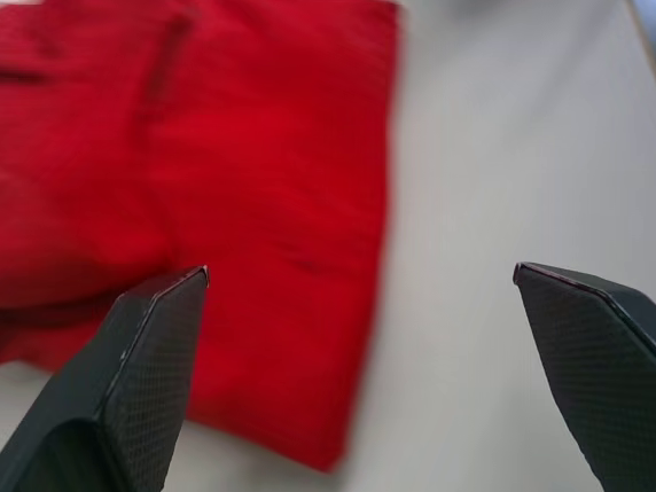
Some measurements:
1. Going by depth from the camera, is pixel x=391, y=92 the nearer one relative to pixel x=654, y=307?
Nope
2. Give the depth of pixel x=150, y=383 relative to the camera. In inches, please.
2.6
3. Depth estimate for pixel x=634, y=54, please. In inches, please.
8.2
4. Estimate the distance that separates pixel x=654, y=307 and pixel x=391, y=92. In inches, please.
6.4
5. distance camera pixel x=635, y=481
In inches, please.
2.7
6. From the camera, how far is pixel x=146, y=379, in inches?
2.5
